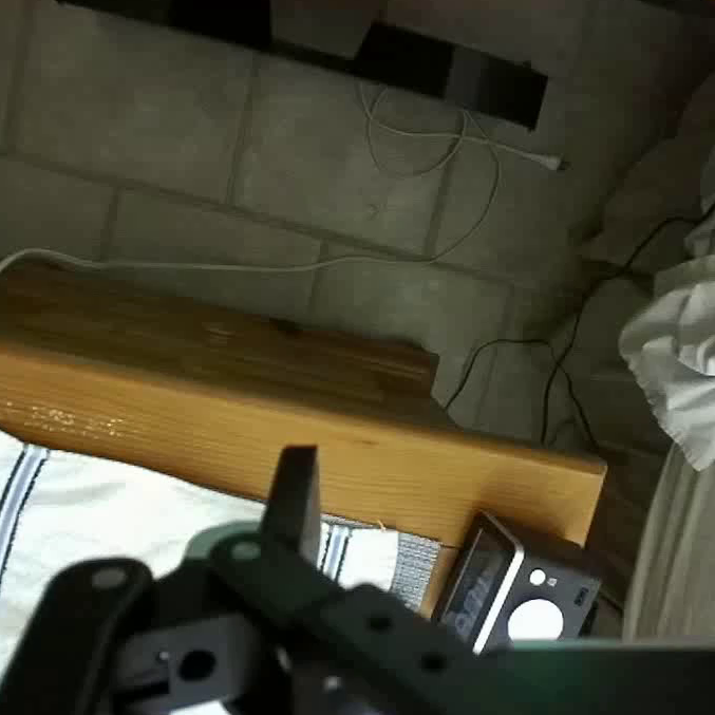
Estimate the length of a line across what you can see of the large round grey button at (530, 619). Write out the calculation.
Actual size ≈ 3.9 cm
Opposite edges: (508, 620), (563, 618)
Size in pixels = sqrt((563 - 508)^2 + (620 - 618)^2) = 55 px
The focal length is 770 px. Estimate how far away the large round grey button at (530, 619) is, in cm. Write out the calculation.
Distance = focal length * actual size / size in pixels = 770 * 3.9 / 55 = 54.6 cm
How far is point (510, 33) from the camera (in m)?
1.137
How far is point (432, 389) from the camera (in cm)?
125.4
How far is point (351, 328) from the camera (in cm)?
122.9
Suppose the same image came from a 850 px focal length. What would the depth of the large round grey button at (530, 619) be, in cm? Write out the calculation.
Distance = focal length * actual size / size in pixels = 850 * 3.9 / 55 = 60.3 cm
